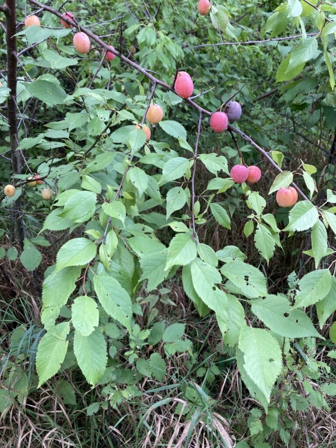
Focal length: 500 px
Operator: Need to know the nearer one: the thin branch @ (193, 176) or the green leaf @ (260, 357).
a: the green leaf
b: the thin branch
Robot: a
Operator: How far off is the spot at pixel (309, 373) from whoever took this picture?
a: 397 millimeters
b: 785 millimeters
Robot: b
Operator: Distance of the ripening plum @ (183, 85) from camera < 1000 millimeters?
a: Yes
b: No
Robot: a
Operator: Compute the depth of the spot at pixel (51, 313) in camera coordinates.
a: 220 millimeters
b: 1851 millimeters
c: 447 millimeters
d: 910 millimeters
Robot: c
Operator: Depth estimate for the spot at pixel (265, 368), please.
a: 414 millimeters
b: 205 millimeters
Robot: a
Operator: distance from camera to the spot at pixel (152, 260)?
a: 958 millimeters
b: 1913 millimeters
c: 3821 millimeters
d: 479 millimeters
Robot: d
